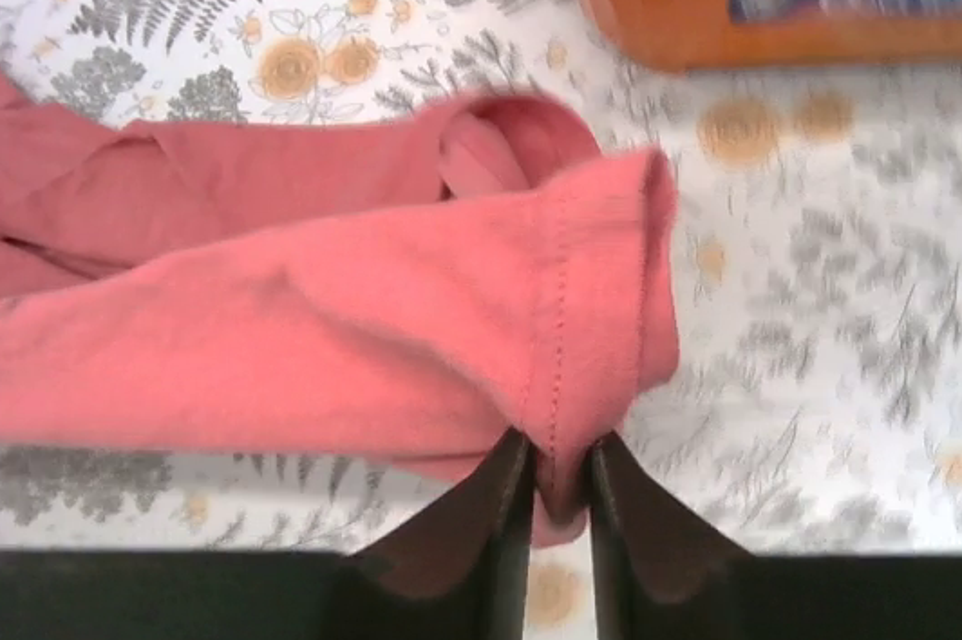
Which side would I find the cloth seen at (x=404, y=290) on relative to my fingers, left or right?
left
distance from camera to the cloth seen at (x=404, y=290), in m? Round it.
about 0.18 m
